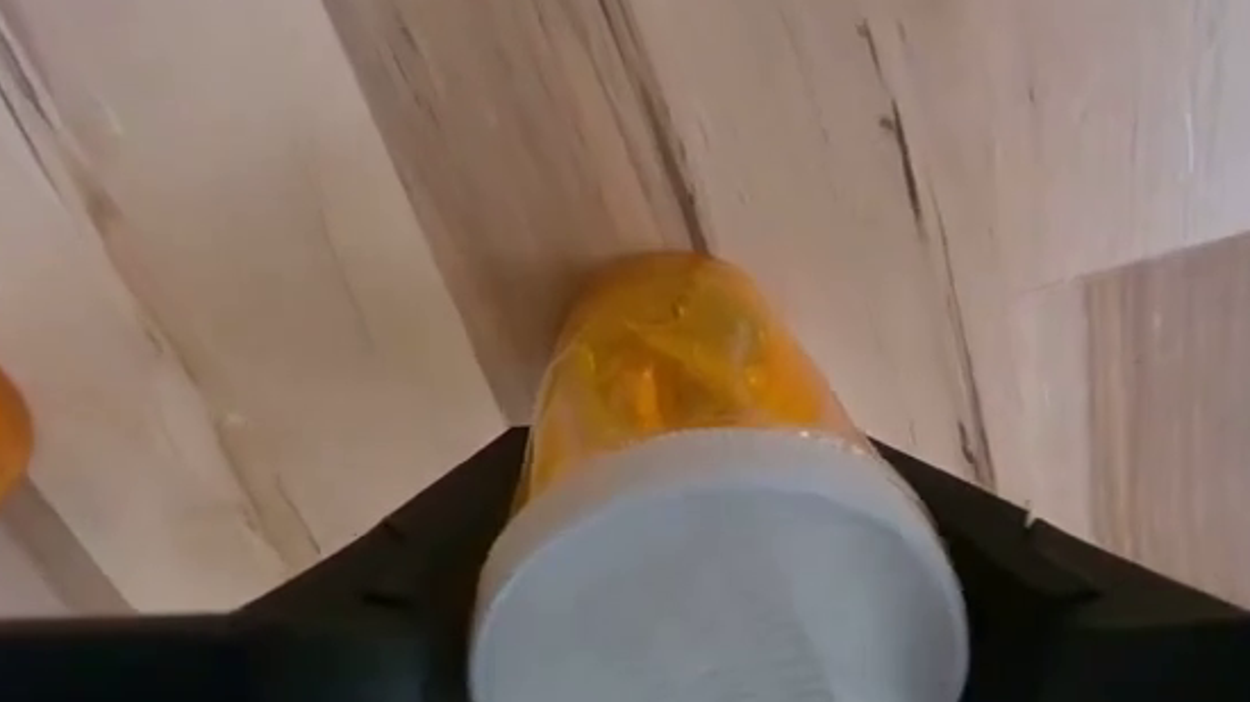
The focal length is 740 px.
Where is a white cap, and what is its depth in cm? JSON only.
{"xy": [719, 589], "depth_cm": 6.0}
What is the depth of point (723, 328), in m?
0.087
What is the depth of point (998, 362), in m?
0.126
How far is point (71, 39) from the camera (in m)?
0.104
